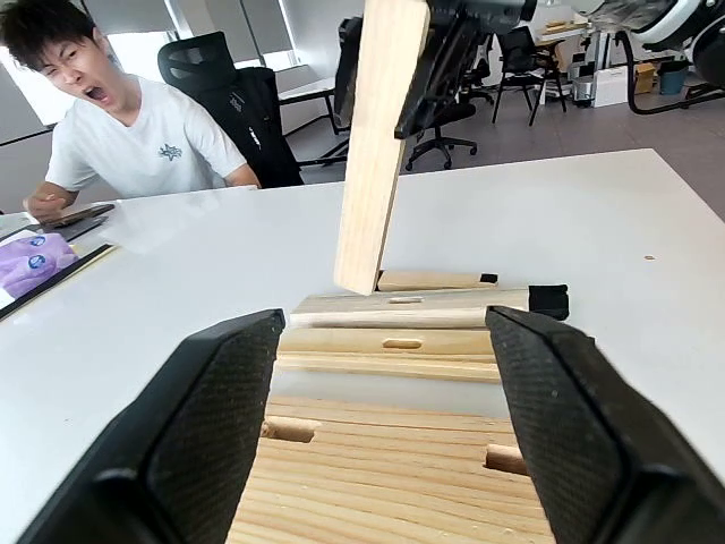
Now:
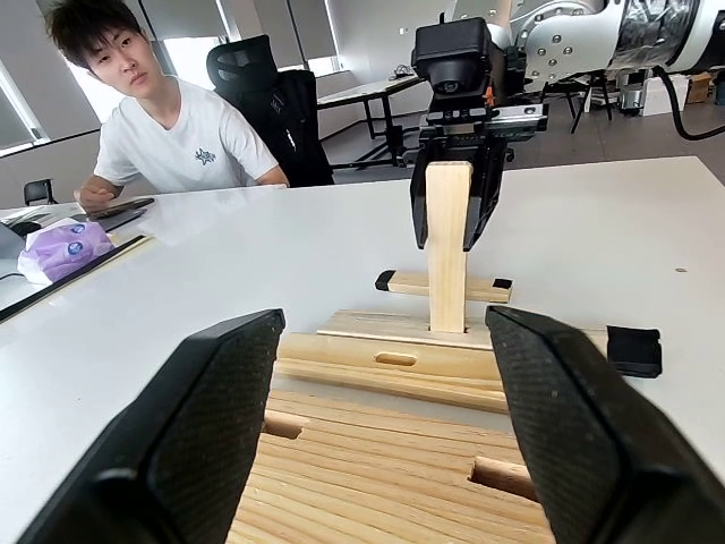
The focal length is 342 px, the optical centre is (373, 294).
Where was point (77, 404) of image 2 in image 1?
[64, 426]
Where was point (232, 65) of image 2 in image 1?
[185, 62]
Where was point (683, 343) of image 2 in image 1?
[657, 324]
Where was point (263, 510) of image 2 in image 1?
[288, 514]
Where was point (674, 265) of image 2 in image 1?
[643, 253]
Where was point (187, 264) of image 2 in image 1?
[162, 273]
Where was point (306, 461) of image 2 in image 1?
[324, 464]
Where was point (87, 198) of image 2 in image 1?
[36, 207]
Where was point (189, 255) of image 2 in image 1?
[163, 263]
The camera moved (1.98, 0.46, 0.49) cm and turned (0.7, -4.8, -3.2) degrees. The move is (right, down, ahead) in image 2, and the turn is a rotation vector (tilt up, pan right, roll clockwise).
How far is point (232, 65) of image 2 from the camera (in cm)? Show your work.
In image 1: (185, 62)
Lens distortion: small
Without the rotation = (185, 62) rotated by (-0.7, 4.8, 3.2) degrees = (234, 68)
Disparity in y = 68 - 65 = 3 px, too small to triangulate
Depth ≈ 122.9 cm
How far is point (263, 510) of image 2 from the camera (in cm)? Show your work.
In image 1: (288, 514)
Lens distortion: small
Without the rotation = (288, 514) rotated by (-0.7, 4.8, 3.2) degrees = (305, 512)
Disparity in x = 305 - 263 = 42 px
Pixels from centre = 305 - 373 = -68 px
Depth = (focal length × move right - pixels from centre × move ahead) / disparity = (342 × 1.98 - (-68) × 0.49) / 42 = (677.16 - (-33.32)) / 42 = 710.48 / 42 = 16.9 cm
